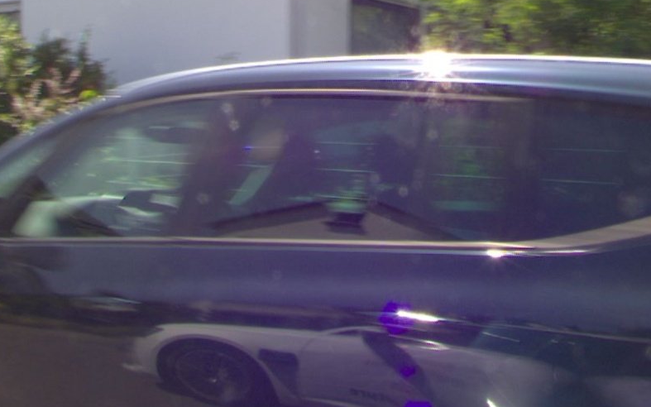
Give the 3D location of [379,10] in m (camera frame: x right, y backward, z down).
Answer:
(0.81, -12.02, -2.80)

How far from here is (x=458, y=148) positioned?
2103 mm

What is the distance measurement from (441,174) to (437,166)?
0.20ft

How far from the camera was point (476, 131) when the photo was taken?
2.22 metres

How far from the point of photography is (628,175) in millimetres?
1967

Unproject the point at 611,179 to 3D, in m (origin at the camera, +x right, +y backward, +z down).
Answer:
(0.69, -1.94, -0.06)

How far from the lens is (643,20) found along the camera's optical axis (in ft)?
30.3

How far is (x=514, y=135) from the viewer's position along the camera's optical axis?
2.06 m

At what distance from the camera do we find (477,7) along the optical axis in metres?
9.56

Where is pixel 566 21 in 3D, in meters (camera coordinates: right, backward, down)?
(2.79, -9.17, -2.02)

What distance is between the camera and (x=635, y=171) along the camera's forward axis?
1968 mm

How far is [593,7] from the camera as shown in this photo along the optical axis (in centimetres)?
891

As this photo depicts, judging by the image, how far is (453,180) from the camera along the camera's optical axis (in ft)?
6.97

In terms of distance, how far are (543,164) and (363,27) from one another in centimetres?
993
